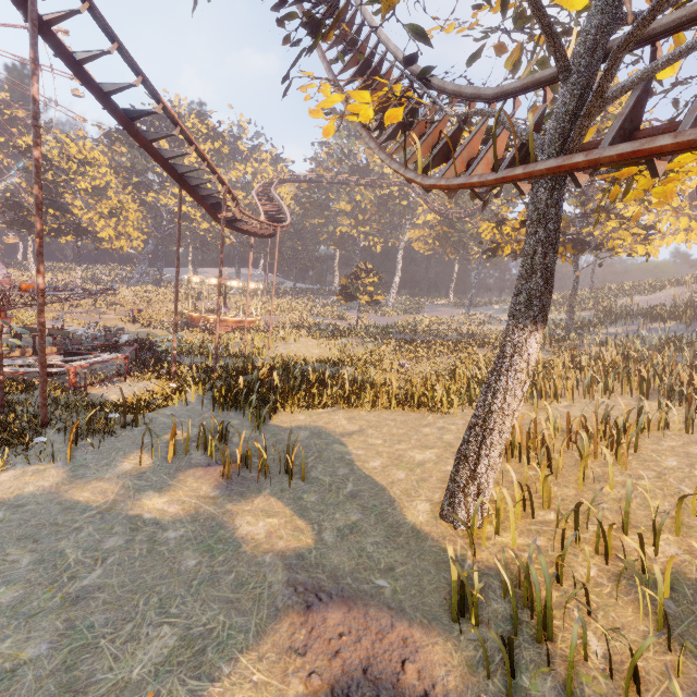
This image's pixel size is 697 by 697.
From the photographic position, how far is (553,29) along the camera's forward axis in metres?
4.93

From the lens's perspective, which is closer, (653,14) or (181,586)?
(653,14)

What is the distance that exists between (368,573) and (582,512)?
4500mm

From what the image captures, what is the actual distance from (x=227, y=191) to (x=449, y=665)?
1759cm

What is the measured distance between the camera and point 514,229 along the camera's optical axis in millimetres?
23156

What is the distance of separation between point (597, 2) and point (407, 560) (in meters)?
8.92

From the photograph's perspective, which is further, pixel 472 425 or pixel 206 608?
pixel 472 425

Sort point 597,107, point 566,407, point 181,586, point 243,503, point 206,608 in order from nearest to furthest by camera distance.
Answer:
point 597,107
point 206,608
point 181,586
point 243,503
point 566,407

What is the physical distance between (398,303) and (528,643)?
6611cm

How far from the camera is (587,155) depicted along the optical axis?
4.60 metres

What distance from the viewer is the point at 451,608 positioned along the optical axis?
5078 millimetres

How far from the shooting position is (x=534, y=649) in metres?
4.42

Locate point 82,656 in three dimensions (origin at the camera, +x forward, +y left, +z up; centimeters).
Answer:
(423, 324, -374)

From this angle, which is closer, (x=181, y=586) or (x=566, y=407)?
(x=181, y=586)

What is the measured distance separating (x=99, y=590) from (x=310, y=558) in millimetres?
3169

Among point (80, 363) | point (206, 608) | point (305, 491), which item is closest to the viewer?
point (206, 608)

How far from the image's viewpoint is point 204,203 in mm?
16281

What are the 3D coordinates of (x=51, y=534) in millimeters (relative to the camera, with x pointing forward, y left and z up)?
(6129, 5219, -3266)

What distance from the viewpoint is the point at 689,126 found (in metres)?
4.24

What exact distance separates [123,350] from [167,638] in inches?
881

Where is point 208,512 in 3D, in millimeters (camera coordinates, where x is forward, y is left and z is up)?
(7219, 2899, -3395)

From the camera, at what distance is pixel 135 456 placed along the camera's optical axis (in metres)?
8.90

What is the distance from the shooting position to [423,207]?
57875mm
